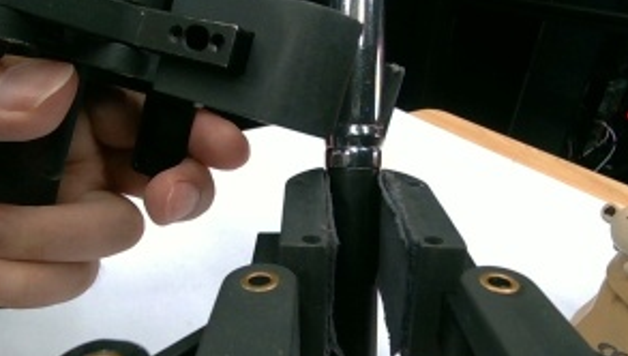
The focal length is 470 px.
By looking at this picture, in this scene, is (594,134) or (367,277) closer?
(367,277)

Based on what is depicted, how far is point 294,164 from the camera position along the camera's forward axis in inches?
17.76

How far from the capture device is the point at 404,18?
143.4 cm

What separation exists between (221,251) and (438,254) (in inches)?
10.63

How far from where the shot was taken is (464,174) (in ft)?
1.470

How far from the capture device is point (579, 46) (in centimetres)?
135.3

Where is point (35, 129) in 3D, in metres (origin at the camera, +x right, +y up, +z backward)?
(-0.071, 0.012, -0.118)

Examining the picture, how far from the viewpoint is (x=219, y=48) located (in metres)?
0.093

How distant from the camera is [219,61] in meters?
0.092

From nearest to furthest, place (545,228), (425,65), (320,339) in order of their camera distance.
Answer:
(320,339) → (545,228) → (425,65)

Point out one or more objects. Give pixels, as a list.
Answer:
- ferrule [361, 41]

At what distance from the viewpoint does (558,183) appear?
1.438 feet

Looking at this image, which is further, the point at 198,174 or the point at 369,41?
the point at 198,174

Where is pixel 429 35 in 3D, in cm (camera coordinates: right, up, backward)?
(35.9, 44.2, -146.1)

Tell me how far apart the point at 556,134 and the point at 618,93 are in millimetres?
460

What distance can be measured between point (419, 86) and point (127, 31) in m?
1.510

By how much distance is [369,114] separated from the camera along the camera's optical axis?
0.291 feet

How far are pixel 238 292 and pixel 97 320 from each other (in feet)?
0.789
